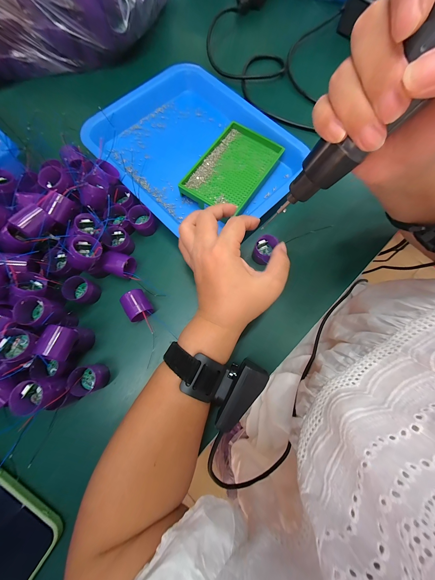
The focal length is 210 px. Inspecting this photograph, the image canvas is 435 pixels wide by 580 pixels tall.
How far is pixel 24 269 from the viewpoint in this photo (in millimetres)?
232

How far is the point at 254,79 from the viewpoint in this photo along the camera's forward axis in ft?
1.189

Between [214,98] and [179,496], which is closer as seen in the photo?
[179,496]

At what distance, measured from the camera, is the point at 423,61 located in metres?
0.094

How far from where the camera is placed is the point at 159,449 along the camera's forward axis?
172 millimetres

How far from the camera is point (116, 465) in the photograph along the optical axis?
164mm

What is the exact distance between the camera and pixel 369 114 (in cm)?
11.6

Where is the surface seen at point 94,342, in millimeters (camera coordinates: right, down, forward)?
(-153, 66, 261)

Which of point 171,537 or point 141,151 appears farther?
point 141,151

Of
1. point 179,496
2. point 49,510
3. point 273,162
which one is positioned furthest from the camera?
point 273,162

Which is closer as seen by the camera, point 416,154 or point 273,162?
point 416,154

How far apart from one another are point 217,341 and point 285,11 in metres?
0.685

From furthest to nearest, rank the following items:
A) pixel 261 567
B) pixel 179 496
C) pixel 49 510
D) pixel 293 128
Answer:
1. pixel 293 128
2. pixel 49 510
3. pixel 179 496
4. pixel 261 567

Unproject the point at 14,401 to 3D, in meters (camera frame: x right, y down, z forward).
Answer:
(-0.184, 0.101, 0.190)

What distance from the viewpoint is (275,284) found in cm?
18.8

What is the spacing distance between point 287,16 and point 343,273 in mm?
572

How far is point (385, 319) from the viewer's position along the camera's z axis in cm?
22.7

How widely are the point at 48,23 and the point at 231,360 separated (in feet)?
1.811

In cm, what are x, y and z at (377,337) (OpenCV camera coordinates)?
(16.5, 4.9, 21.6)

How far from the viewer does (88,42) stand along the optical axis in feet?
1.092

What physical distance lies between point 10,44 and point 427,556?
70.2 centimetres

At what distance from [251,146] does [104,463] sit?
0.407m

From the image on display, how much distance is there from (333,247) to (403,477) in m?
0.246
